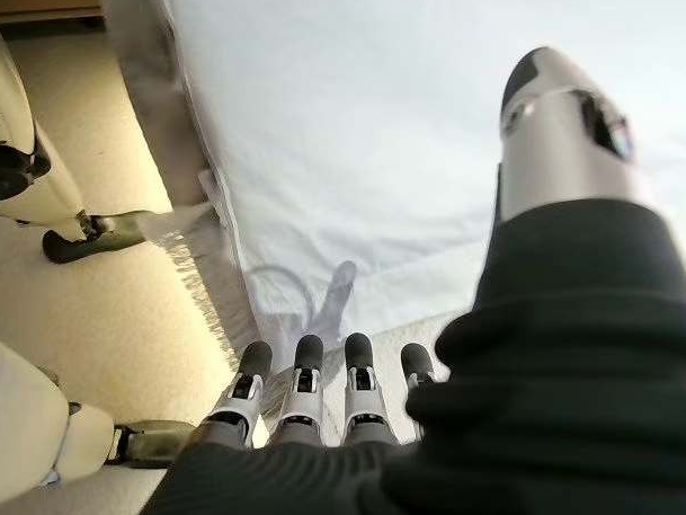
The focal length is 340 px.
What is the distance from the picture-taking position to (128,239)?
0.611 meters

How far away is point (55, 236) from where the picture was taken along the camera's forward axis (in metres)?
0.580

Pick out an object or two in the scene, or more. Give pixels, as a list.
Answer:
- fringed hem (202, 290)

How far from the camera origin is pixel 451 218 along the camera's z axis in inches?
11.76

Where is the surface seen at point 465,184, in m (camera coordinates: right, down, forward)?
(0.106, -0.063, 0.305)

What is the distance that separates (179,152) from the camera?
12.70 inches

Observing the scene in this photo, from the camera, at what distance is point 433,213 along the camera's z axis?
0.297 meters

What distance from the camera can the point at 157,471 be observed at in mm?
500

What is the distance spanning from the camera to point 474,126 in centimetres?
31.6

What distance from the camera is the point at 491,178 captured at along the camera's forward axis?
31.0 cm
